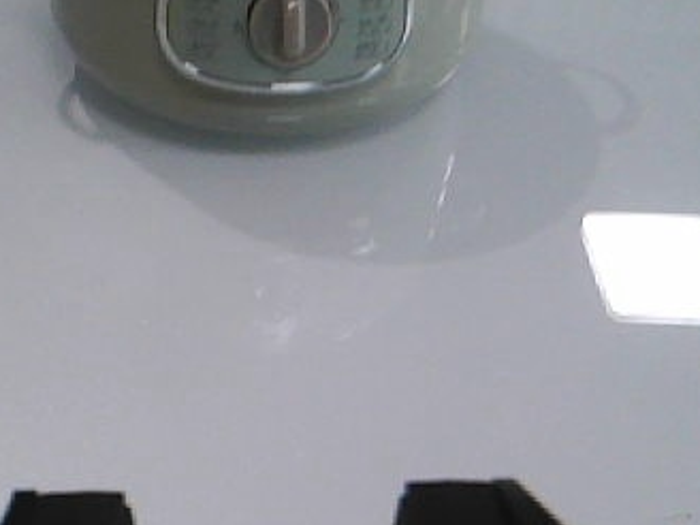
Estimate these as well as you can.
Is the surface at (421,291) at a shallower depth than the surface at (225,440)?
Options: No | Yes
No

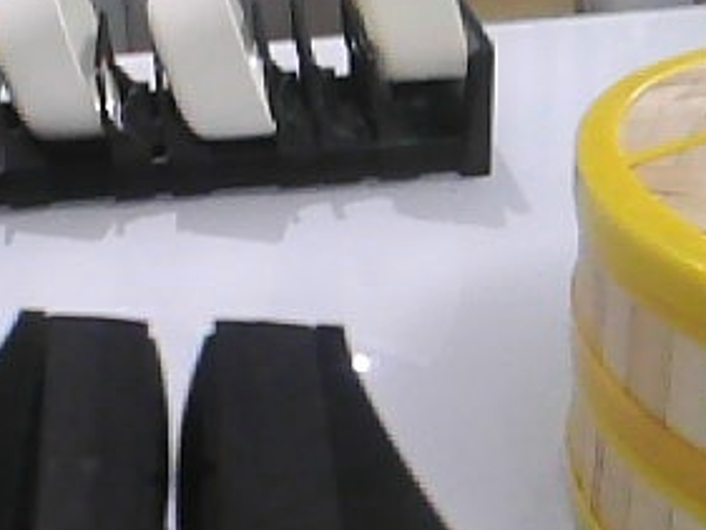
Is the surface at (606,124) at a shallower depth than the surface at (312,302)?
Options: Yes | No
Yes

